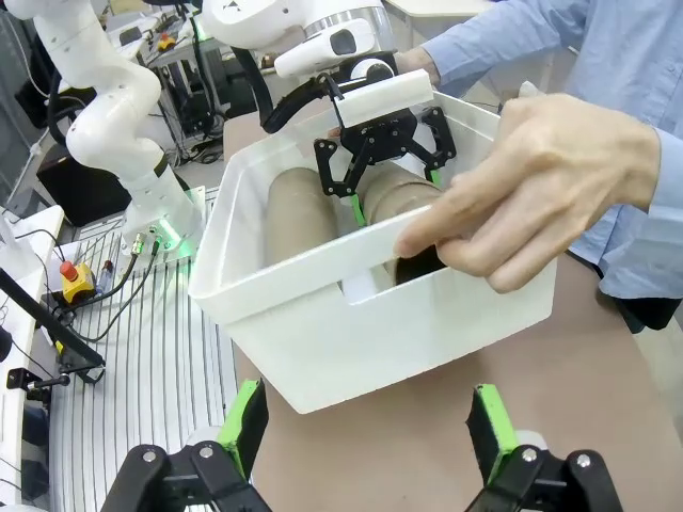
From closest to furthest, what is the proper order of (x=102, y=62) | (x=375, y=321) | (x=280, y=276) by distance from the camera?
(x=280, y=276)
(x=375, y=321)
(x=102, y=62)

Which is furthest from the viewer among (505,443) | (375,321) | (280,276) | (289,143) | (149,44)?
(149,44)

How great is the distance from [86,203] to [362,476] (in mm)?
2374

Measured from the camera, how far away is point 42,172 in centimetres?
173.7

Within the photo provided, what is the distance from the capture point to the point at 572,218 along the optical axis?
16.0 cm

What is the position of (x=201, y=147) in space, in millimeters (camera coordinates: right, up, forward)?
(-928, 800, 2312)

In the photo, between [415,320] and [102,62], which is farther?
[102,62]

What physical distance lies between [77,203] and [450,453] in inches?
97.42

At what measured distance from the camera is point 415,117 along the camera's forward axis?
377 millimetres

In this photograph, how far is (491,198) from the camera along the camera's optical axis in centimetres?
17.1

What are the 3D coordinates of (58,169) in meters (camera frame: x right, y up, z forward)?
(-1.683, 0.595, 1.770)

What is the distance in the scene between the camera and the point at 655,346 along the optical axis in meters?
1.276

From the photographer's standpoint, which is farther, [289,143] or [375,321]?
[289,143]

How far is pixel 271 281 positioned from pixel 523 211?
14.3 centimetres

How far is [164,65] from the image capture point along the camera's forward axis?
1.827 m

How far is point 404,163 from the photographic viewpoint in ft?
1.335

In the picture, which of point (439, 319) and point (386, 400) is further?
point (386, 400)

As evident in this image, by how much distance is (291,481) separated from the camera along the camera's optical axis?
16.73 inches

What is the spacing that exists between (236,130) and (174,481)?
0.924m

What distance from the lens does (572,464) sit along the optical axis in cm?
7.4

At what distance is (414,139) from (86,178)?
88.82 inches

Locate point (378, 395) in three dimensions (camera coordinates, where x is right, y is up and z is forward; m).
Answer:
(0.047, -0.165, 0.483)

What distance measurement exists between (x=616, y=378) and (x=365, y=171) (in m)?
0.460
